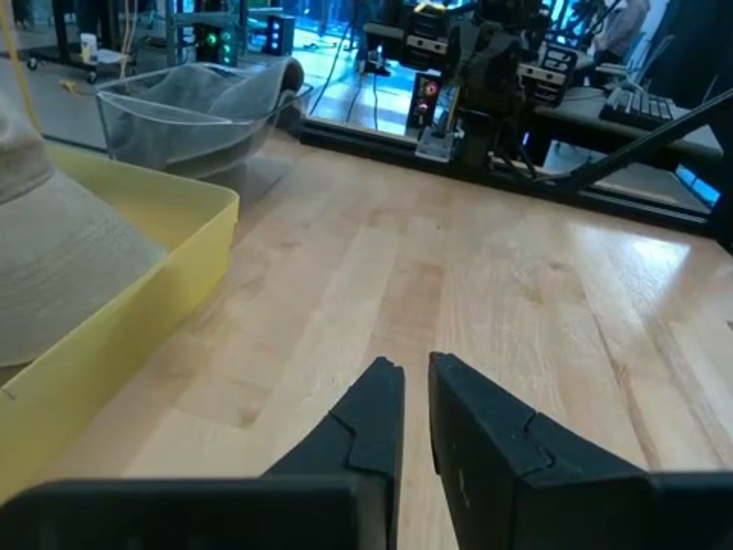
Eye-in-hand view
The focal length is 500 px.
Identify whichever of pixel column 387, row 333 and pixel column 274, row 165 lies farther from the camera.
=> pixel column 274, row 165
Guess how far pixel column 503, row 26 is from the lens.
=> 52cm
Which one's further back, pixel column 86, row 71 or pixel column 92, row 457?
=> pixel column 86, row 71
